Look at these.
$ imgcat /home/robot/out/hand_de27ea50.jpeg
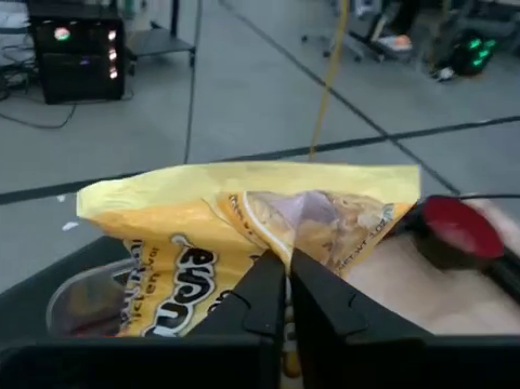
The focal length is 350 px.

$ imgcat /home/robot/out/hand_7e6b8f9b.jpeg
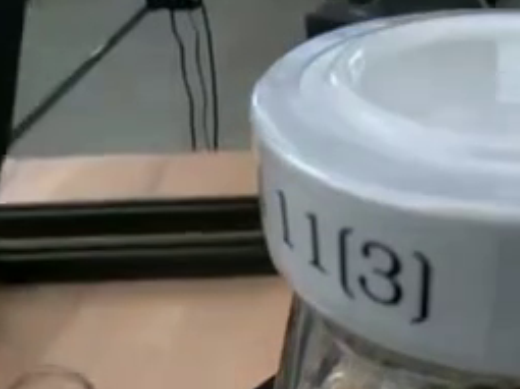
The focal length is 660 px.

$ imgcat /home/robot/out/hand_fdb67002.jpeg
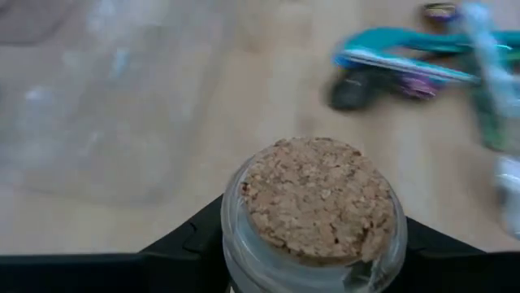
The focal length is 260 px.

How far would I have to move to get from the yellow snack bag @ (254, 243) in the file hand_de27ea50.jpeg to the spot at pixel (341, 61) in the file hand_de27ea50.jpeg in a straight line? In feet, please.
12.4 feet
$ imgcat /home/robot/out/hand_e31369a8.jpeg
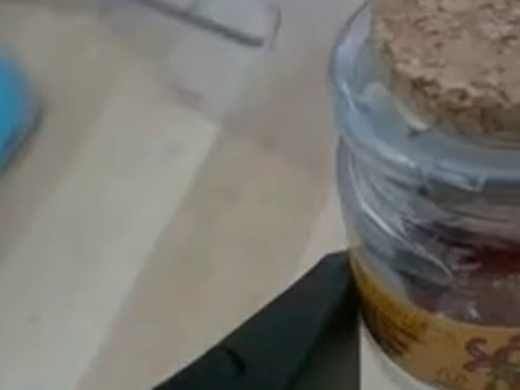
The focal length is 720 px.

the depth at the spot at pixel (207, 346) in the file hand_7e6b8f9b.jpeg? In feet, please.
1.3 feet
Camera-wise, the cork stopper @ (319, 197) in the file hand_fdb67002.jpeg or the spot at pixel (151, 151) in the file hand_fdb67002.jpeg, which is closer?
the cork stopper @ (319, 197) in the file hand_fdb67002.jpeg
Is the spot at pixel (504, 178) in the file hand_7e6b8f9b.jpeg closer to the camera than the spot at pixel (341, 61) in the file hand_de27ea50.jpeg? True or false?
true
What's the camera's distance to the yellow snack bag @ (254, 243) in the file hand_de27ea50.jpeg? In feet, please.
0.4 feet
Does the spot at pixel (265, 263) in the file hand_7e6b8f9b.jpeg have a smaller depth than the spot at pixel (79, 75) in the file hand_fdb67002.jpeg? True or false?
false
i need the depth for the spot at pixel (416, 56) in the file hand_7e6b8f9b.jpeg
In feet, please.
0.2 feet
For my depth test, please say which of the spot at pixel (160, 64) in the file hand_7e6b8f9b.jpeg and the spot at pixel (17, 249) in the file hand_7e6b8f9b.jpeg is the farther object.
the spot at pixel (160, 64) in the file hand_7e6b8f9b.jpeg
